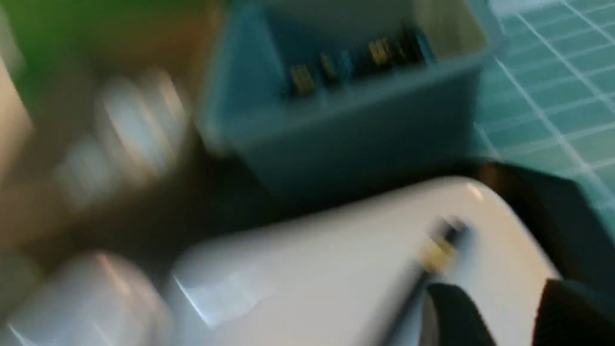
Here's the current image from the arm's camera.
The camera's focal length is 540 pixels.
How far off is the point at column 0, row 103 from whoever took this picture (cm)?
68.9 centimetres.
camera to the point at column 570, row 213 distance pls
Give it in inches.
12.5 inches.
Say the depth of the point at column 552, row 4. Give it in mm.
612 millimetres.
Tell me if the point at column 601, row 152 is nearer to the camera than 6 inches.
No.
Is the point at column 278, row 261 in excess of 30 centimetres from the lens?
Yes.
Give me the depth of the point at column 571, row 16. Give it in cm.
56.8 centimetres.
